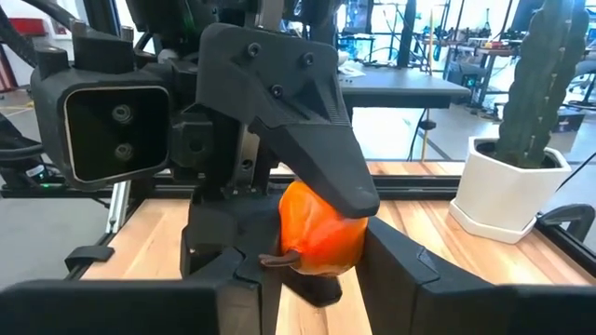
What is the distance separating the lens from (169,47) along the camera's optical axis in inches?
5.75

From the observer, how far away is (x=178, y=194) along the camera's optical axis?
1.983ft

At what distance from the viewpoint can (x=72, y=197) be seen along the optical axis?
60.5 cm

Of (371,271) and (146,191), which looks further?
(146,191)

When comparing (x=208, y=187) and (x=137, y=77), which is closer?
(x=137, y=77)

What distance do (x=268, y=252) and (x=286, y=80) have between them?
75mm

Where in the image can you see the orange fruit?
[317,228]

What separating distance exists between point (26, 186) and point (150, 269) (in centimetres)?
37.1

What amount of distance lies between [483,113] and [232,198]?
483.7cm

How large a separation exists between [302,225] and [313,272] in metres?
0.014

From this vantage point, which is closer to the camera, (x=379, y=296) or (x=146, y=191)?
(x=379, y=296)

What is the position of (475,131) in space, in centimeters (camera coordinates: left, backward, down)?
(-209.7, -349.6, -44.1)

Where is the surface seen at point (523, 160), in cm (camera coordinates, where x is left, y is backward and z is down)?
(-34.7, -45.4, -1.4)

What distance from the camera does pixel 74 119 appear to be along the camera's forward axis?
0.357 feet

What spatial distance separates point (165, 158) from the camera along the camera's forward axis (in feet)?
0.461

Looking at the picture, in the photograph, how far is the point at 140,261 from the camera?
44.7 cm

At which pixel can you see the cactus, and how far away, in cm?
(546,75), 40.4 cm

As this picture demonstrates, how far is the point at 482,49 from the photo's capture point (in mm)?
4022

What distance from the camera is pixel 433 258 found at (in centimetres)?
6.8
